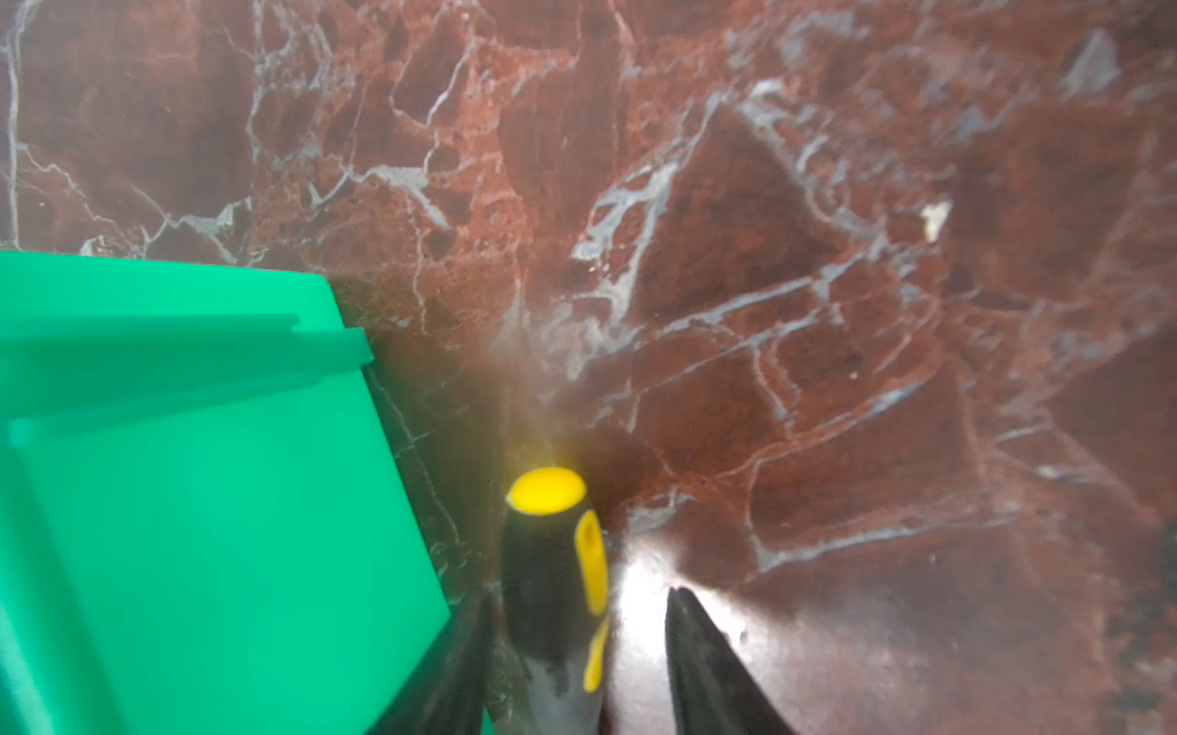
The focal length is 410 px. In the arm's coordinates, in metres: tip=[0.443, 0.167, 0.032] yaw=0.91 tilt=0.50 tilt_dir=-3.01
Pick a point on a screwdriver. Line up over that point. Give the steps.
Screwdriver: at (553, 573)
Where the gripper would land: (570, 604)
Offset right in the image ≈ -0.002 m
Offset up in the image ≈ 0.010 m
Image right, in the arm's axes = (cos(yaw), sin(yaw)) = (cos(0.91), sin(0.91)) = (0.614, 0.790)
Image up, in the arm's axes = (-sin(yaw), cos(yaw)) = (-0.790, 0.614)
Move = offset right × image right + offset up × image up = -0.002 × (0.614, 0.790) + 0.010 × (-0.790, 0.614) = (-0.009, 0.005) m
New position = tip + move = (0.443, 0.167) + (-0.009, 0.005) = (0.434, 0.172) m
Length of the move = √((-0.009)² + 0.005²) = 0.010 m
Lined up already (within 0.02 m)? 0.010 < 0.02, so yes
